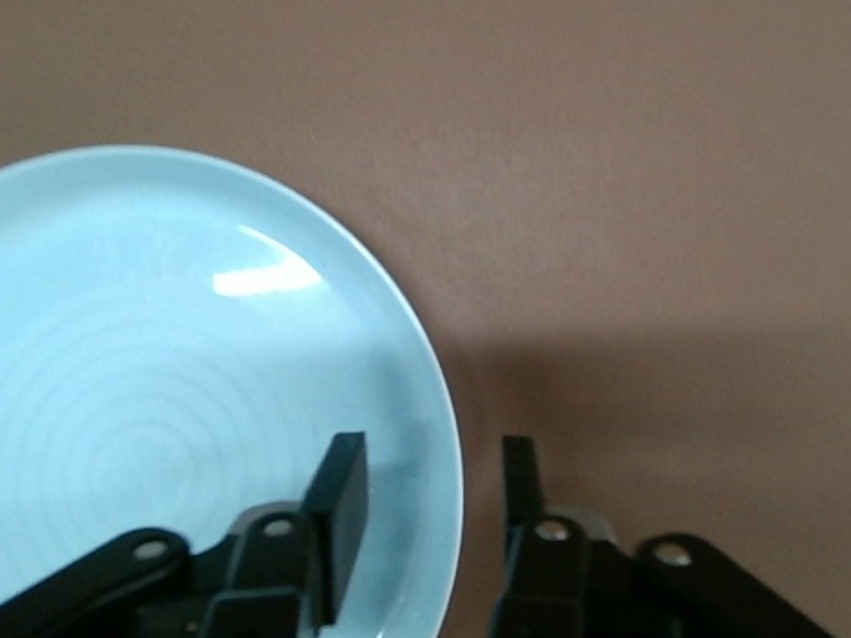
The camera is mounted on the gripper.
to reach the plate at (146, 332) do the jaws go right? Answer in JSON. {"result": false}
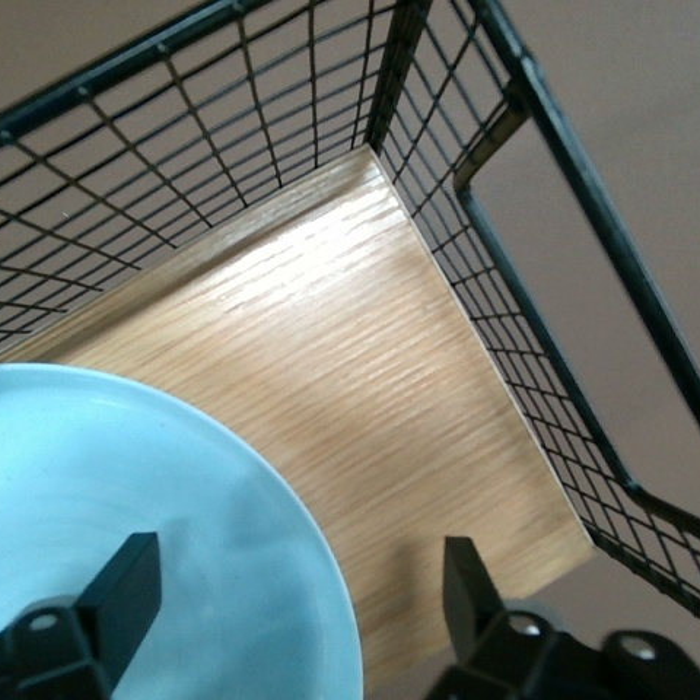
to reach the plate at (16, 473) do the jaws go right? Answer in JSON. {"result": false}
